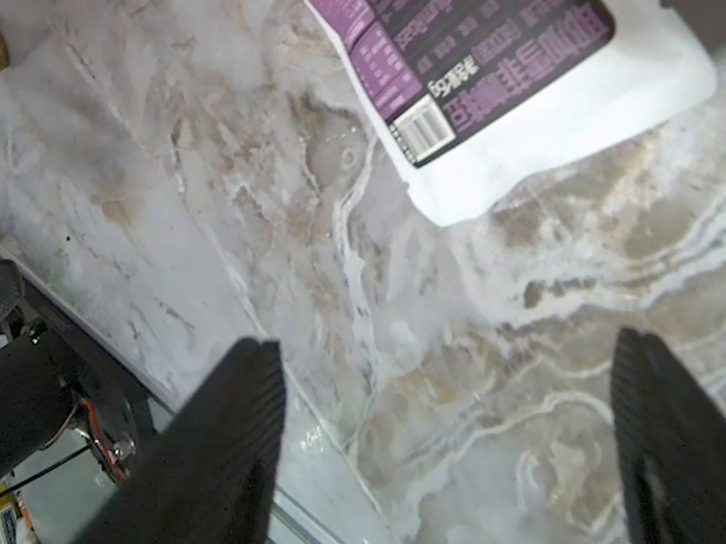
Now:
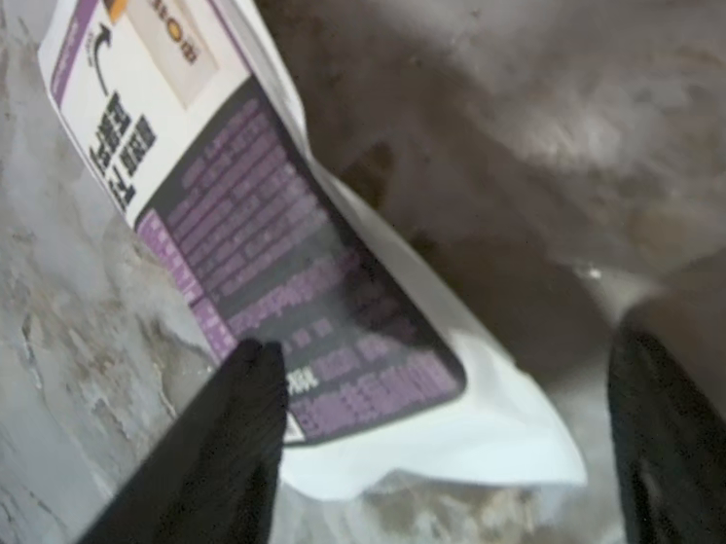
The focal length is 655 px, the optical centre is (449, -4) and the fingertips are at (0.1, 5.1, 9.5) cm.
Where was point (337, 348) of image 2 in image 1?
[501, 24]
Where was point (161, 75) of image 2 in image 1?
out of view
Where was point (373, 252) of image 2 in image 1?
out of view
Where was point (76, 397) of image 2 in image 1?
[218, 192]
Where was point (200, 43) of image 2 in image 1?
out of view
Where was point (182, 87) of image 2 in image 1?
out of view
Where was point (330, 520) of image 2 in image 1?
[456, 248]
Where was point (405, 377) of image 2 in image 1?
[562, 33]
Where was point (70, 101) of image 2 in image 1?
out of view
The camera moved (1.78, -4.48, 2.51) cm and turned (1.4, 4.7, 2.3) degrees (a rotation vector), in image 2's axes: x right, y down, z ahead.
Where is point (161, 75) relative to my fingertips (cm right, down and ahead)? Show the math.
Same point in image 1: out of view, so can't triangulate
Depth by eye ≈ 11.6 cm
Right of the camera = (x − centre x) × depth ÷ focal length = (161 − 449) × 11.6 ÷ 655 = -5.1 cm
Down from the camera = (y − centre y) × depth ÷ focal length = (75 − (-4)) × 11.6 ÷ 655 = 1.4 cm
Offset = (right, down, depth) − fingertips = (-5.1, 1.4, 11.6) − (0.1, 5.1, 9.5) = (-5.2, -3.7, 2.1) cm
Between the fingers? no
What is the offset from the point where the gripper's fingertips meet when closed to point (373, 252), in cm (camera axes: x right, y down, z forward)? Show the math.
Same point in image 1: out of view, so can't triangulate
Depth by eye ≈ 9.6 cm
Right of the camera ≈ -1.1 cm
Down from the camera ≈ 3.5 cm
Offset = (right, down, depth) − fingertips = (-1.1, 3.5, 9.6) − (0.1, 5.1, 9.5) = (-1.2, -1.6, 0.1) cm
Between the fingers? maybe
